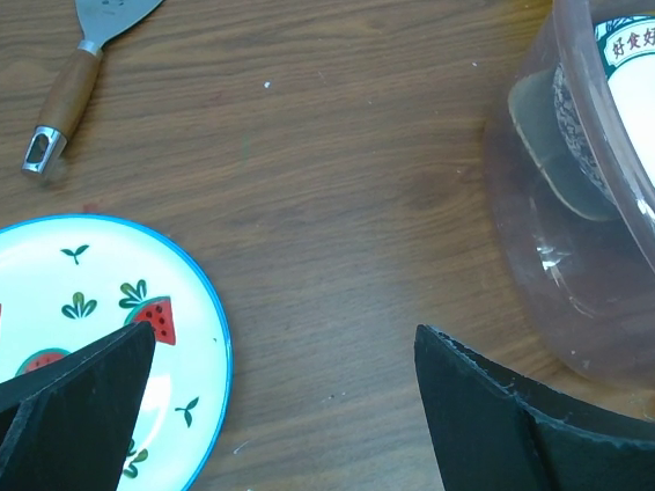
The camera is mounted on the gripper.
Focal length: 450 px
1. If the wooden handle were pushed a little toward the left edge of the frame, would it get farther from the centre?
yes
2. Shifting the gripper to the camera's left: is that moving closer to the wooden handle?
yes
